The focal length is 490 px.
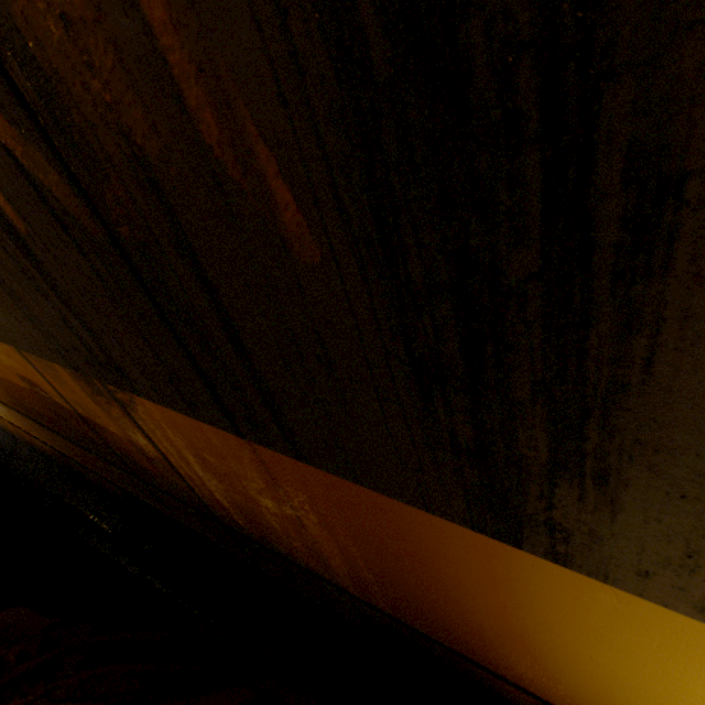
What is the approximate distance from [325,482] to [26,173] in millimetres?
1013

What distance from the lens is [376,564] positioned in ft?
5.30

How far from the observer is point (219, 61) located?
2.11 ft

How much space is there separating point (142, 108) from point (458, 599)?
1.41 meters

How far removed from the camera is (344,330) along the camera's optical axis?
2.80 ft

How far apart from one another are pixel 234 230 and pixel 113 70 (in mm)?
267

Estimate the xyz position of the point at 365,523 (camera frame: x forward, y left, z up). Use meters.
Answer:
(1.41, -0.04, -0.51)

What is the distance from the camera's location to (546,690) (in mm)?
1495

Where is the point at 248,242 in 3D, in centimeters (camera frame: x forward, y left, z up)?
(85, 17, 18)

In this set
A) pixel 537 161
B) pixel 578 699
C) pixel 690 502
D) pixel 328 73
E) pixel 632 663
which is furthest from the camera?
pixel 578 699

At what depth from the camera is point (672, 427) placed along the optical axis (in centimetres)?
58

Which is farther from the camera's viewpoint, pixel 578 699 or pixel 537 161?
pixel 578 699

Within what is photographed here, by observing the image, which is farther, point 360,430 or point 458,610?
point 458,610

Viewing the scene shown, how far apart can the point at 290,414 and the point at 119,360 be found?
808 millimetres

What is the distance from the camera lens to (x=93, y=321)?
62.3 inches

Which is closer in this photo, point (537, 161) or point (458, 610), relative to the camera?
point (537, 161)

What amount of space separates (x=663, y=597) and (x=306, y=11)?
1041 millimetres

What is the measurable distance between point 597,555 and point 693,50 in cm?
80

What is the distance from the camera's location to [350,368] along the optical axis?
919mm

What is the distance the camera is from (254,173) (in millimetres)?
733

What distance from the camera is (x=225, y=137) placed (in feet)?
2.37

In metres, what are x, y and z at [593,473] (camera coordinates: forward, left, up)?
(0.71, -0.37, -0.19)

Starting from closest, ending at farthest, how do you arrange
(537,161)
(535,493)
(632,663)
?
(537,161)
(535,493)
(632,663)
